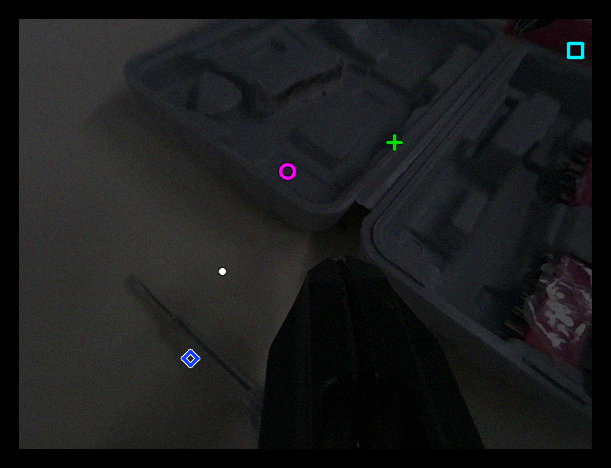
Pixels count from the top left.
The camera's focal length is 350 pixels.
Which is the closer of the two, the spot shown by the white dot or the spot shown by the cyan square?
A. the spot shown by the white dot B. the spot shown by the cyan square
A.
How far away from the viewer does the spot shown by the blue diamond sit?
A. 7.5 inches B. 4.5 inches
B.
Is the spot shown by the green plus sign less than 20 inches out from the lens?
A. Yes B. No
A.
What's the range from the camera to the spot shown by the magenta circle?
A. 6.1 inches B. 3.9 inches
A.
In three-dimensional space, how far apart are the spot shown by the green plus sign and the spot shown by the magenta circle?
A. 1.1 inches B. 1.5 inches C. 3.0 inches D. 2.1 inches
D.
